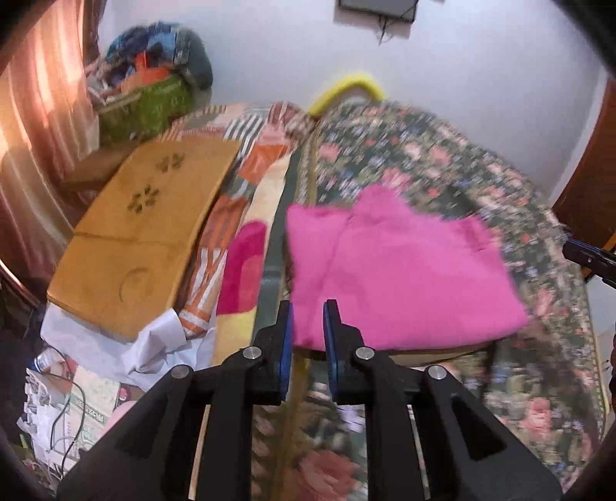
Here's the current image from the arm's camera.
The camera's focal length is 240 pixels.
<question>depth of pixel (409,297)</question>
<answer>7.1 inches.</answer>
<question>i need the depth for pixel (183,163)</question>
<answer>18.8 inches.</answer>
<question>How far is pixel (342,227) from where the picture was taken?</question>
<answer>9.3 inches.</answer>
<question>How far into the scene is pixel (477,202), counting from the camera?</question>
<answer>13.3 inches.</answer>
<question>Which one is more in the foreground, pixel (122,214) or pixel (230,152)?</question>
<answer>Pixel (122,214).</answer>
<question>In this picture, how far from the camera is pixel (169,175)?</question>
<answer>17.4 inches.</answer>
